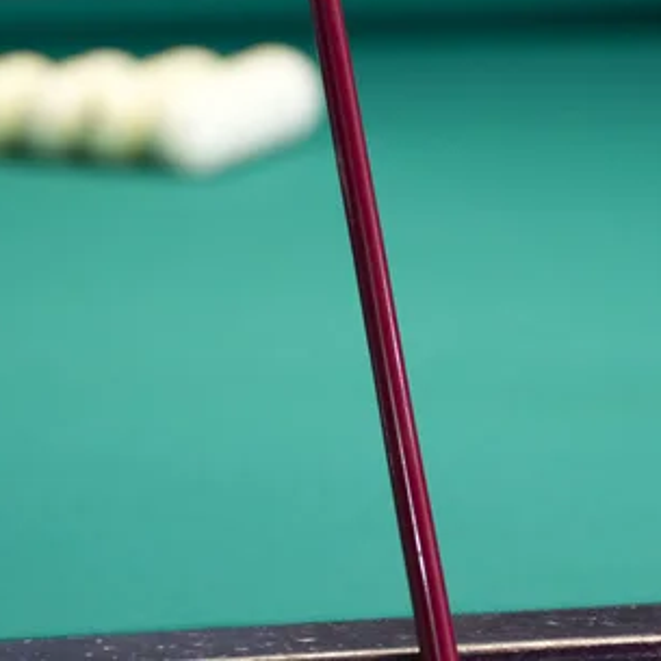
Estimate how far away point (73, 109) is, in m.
4.214
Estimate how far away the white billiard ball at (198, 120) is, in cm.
410.5
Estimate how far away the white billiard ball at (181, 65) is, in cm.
459.1
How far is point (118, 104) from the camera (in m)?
4.146
